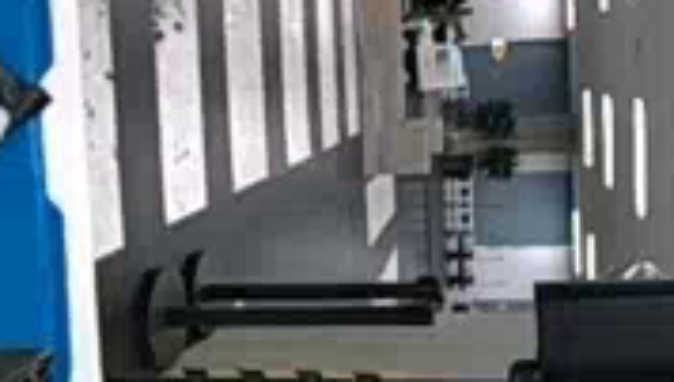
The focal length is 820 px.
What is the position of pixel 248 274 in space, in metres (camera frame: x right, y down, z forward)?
(-0.392, 0.363, 3.692)

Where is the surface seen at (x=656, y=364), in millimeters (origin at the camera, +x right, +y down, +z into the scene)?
(655, 354, 1691)

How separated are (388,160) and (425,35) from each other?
8.871 ft

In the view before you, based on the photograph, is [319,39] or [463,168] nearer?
[319,39]

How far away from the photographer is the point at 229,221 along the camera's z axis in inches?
136.18

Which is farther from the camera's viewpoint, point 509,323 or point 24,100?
point 509,323

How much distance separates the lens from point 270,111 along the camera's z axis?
13.444ft

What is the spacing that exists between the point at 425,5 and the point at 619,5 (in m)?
2.38

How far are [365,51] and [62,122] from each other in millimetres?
6725

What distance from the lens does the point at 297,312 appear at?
2.60 metres

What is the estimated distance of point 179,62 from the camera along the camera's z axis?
2.92 meters

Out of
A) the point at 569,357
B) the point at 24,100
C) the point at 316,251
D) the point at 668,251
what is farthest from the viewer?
the point at 668,251

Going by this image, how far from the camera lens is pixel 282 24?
4343 millimetres

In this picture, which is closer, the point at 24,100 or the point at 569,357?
the point at 24,100

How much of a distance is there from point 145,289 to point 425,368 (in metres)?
0.92

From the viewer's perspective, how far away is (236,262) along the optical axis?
11.584 feet

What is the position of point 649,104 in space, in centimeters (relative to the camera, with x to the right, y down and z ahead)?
(301.5, -84.7, 779.5)

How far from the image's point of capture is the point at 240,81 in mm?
3632

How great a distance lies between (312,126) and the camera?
4.99 metres

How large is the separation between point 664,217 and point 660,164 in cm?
53.9

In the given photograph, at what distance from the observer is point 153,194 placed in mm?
2678

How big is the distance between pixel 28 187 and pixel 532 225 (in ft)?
33.78

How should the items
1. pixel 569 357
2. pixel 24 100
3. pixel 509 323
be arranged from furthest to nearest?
1. pixel 509 323
2. pixel 569 357
3. pixel 24 100
